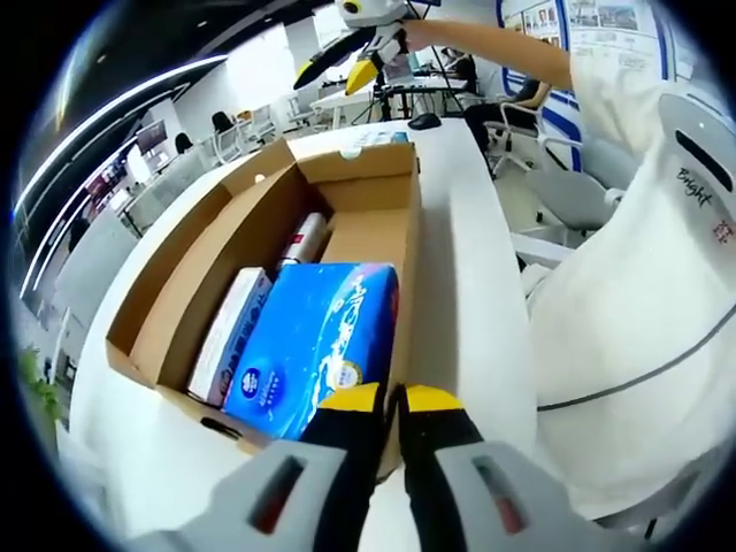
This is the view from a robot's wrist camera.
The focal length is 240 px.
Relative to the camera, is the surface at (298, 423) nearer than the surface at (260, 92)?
Yes
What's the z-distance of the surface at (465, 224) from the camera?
27.9 cm
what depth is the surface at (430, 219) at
29.5 cm
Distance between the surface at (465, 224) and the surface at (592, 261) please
16.1 cm
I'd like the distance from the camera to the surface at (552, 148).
160.2 cm
